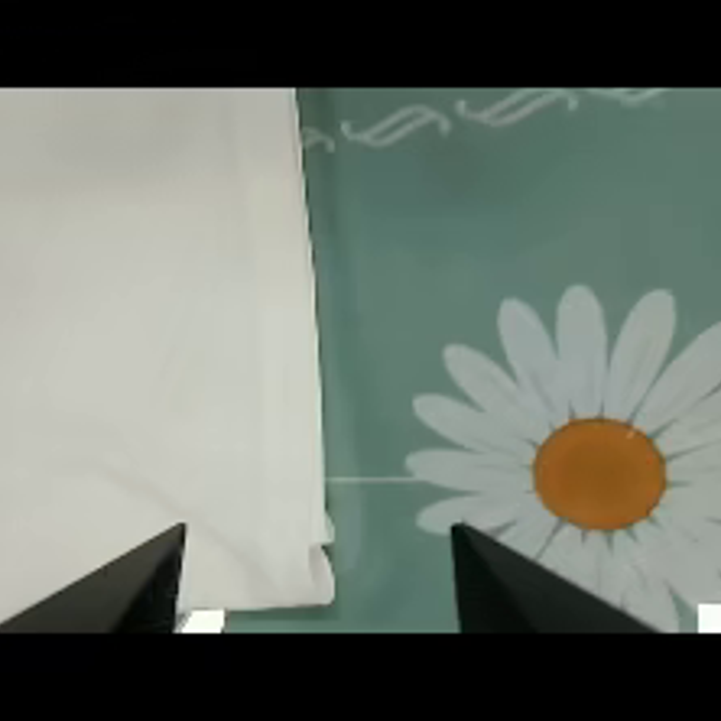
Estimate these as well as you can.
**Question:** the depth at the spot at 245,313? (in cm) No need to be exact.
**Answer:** 26 centimetres

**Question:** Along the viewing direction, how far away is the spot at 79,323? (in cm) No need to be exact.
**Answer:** 28 centimetres

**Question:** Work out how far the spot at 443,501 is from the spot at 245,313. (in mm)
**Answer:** 94 millimetres

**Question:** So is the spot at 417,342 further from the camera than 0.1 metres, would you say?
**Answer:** yes

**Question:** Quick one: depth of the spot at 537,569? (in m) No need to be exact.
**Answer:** 0.16 metres

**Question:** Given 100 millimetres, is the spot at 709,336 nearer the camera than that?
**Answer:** no

